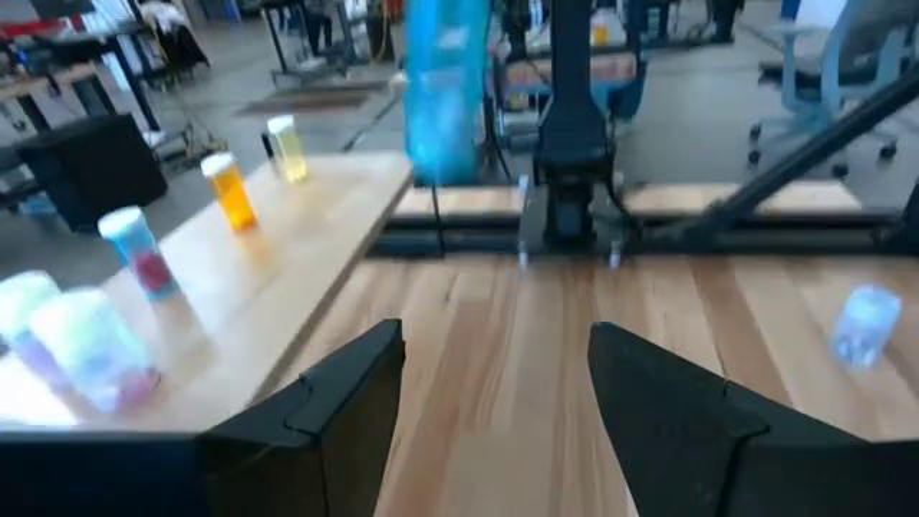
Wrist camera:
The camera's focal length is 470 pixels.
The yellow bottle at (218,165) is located 36.0 cm from the end effector's fingertips.
